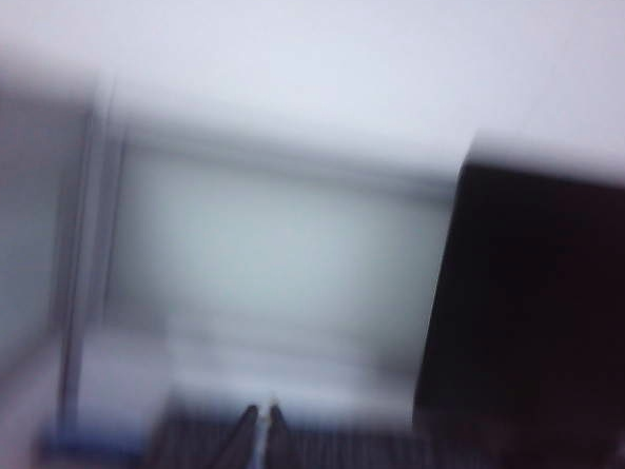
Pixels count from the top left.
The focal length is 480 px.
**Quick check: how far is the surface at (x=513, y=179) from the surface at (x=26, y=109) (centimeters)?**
52.6 centimeters

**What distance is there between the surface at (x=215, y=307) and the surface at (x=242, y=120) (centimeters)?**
25.9 centimeters

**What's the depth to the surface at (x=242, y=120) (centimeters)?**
62.3 centimeters

